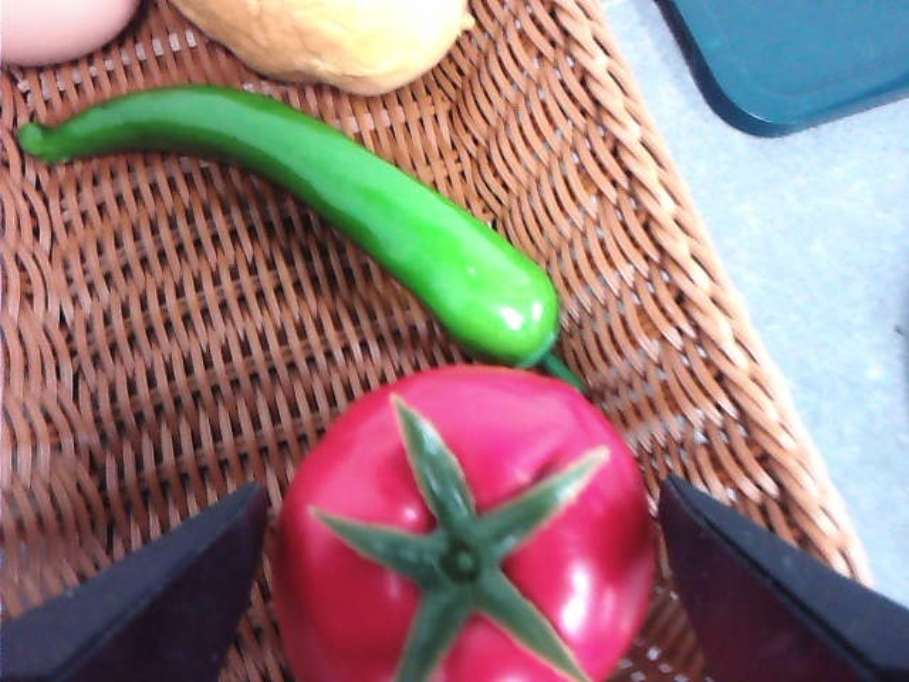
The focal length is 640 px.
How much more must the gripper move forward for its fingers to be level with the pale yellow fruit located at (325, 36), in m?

That'd be 0.086 m.

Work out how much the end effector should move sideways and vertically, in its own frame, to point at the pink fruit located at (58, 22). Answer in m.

To center the pink fruit located at (58, 22) on the tool axis, the gripper moves 0.114 m to the left and 0.092 m up.

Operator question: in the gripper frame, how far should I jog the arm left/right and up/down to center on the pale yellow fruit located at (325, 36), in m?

It's 0.038 m to the left and 0.087 m up in the gripper's frame.

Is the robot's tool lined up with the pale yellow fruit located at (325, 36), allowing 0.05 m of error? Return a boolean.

False

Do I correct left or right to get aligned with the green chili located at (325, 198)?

Hmm, left.

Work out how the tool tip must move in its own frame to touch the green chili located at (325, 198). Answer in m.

The fingertips will meet the green chili located at (325, 198) after a gripper-frame move of 0.039 m to the left, 0.046 m up and 0.074 m forward.

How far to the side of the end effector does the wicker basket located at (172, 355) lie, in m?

Best guess: 0.086 m to the left.

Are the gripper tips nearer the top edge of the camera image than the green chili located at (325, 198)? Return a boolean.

False.

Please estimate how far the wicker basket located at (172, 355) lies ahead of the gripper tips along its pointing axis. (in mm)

About 69 mm, forward only.

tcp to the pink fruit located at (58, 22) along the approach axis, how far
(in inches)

The pink fruit located at (58, 22): 3.7 in.

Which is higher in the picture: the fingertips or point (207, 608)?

The fingertips are higher in the picture.

